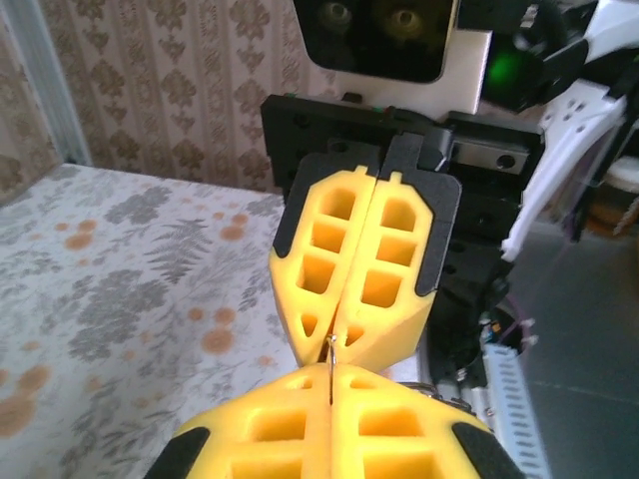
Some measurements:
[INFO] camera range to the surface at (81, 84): 74.8 cm
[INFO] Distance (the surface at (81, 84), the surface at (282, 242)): 83.4 cm
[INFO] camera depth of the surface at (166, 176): 85.4 cm
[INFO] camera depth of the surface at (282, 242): 12.0 cm
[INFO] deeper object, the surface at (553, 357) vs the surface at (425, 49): the surface at (553, 357)
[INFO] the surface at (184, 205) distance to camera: 71.0 cm
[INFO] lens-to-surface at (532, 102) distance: 22.9 cm
